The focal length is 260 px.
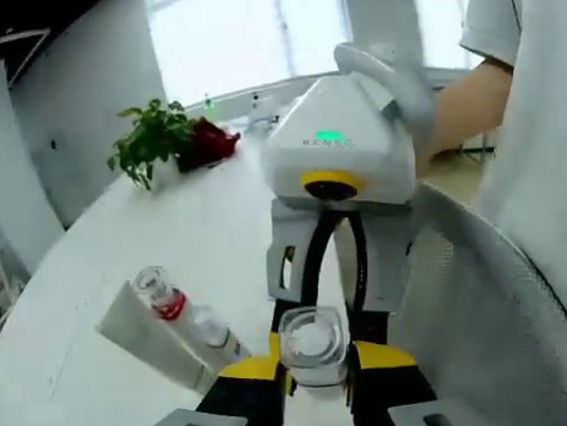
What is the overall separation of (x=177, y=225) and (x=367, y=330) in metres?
0.64

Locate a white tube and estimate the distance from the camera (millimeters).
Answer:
(153, 335), 221 millimeters

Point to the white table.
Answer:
(67, 349)

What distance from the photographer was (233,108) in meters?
2.21

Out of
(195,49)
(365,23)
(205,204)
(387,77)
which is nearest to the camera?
(387,77)

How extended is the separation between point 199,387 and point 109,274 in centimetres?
46.3

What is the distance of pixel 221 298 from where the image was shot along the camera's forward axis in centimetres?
42.1

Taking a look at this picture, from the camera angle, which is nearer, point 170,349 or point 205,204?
point 170,349

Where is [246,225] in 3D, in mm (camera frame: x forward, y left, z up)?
(591, 84, -27)

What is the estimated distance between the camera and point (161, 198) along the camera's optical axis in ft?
2.86

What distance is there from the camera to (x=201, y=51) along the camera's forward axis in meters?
1.96

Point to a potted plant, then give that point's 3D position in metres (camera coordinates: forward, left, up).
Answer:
(150, 142), at (0.819, 0.479, 0.256)

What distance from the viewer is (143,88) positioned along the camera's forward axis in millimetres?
2049

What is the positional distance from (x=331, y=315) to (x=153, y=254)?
1.941ft

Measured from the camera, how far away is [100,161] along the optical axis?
7.769ft

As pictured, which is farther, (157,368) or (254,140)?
(254,140)

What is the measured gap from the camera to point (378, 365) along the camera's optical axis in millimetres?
80

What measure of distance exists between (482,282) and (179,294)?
11.90 inches

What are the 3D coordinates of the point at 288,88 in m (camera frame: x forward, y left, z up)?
(2.108, -0.026, 1.100)

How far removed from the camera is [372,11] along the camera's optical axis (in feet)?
5.51
